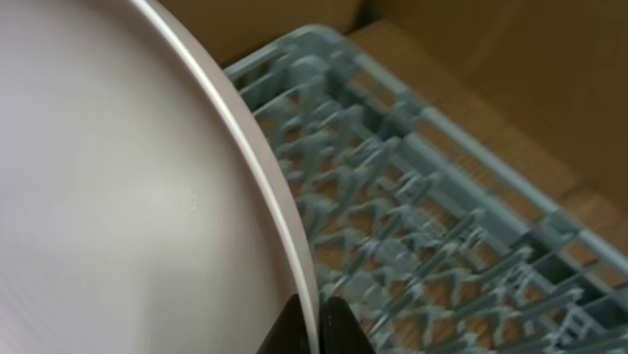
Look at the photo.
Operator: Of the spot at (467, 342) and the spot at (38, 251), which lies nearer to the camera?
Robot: spot at (38, 251)
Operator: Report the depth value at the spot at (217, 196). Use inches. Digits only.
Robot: 4.7
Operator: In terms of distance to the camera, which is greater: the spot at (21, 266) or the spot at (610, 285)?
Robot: spot at (610, 285)
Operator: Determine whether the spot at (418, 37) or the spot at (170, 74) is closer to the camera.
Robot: spot at (170, 74)
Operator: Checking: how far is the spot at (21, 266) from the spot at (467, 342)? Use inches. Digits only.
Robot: 15.3
